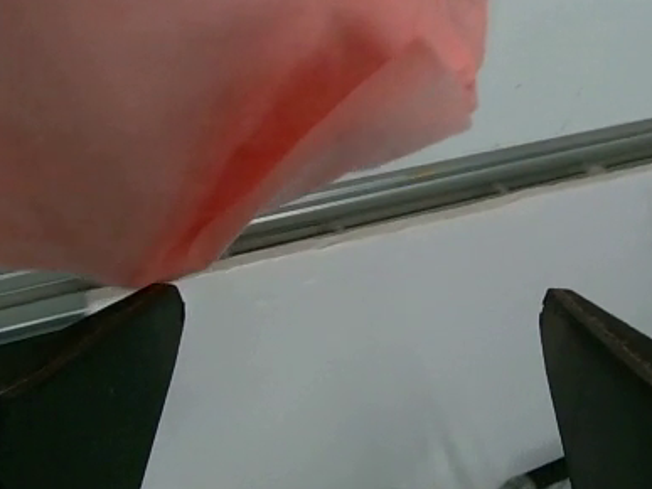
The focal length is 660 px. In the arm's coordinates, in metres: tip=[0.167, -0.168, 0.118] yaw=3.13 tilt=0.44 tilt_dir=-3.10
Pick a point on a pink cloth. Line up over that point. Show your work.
Pink cloth: at (137, 26)
Where the gripper would land: (272, 139)
Offset right in the image: about -0.024 m
Offset up in the image: about 0.032 m
Image right, in the arm's axes = (cos(yaw), sin(yaw)) = (cos(3.13), sin(3.13)) = (-1.000, 0.012)
Image up, in the arm's axes = (-sin(yaw), cos(yaw)) = (-0.012, -1.000)
Move = offset right * image right + offset up * image up = -0.024 * (-1.000, 0.012) + 0.032 * (-0.012, -1.000) = (0.024, -0.032) m
New position = tip + move = (0.167, -0.168) + (0.024, -0.032) = (0.191, -0.200) m
Distance to move = sqrt(0.024^2 + (-0.032)^2) = 0.040 m
Lined up to begin with (within 0.02 m)? 0.040 >= 0.02, so no
